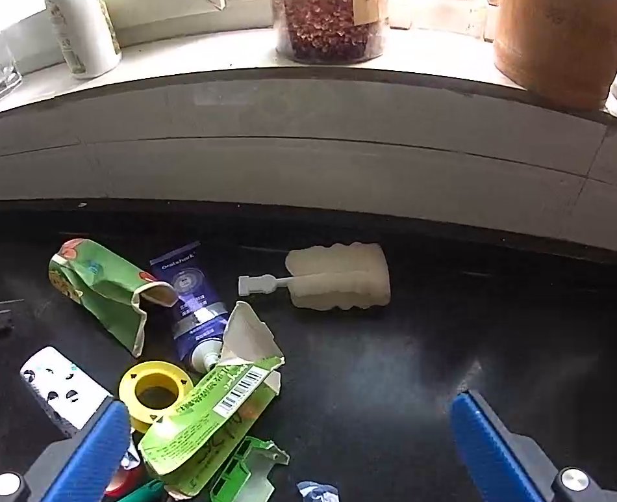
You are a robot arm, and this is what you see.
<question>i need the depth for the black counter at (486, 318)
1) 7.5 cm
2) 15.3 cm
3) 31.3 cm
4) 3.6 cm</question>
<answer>3</answer>
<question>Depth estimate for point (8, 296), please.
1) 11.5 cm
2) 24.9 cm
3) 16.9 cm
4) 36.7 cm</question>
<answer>4</answer>
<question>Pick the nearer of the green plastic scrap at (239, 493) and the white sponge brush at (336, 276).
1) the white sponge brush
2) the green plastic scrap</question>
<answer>2</answer>
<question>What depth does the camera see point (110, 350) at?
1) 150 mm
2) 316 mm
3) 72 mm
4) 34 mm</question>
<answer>2</answer>
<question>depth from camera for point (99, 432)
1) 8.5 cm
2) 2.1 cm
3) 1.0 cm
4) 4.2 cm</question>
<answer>1</answer>
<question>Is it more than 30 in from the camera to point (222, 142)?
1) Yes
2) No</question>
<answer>2</answer>
